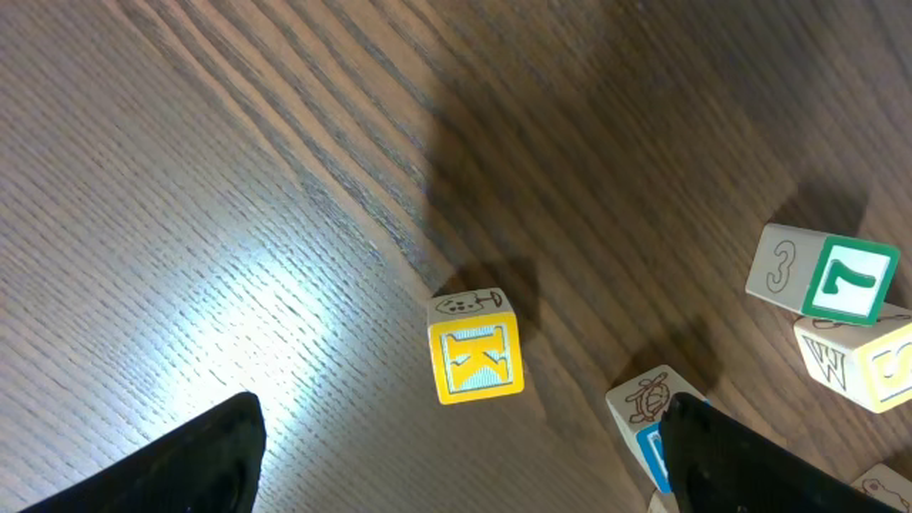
Prompt: Am I closer to the white cube at <637, 399> or to the wooden cube at <473, 332>?
Response: The wooden cube

